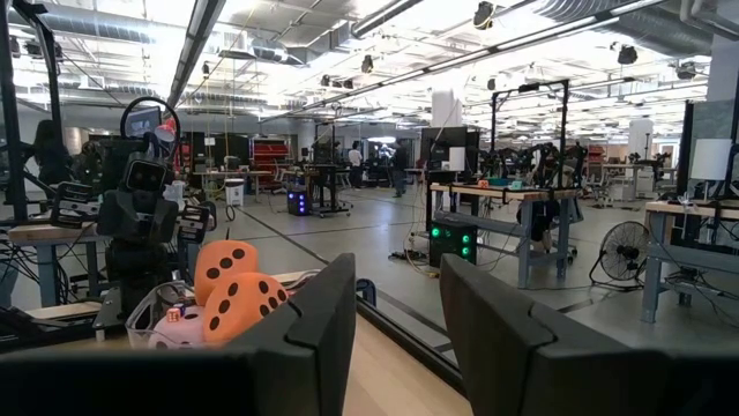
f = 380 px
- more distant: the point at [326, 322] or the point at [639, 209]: the point at [639, 209]
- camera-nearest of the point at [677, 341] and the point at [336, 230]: the point at [677, 341]
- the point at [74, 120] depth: 4.9 m
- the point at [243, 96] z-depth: 5.7 m
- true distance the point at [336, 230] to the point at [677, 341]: 3.7 m
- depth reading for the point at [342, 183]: 6.2 m
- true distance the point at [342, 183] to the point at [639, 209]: 4.3 m
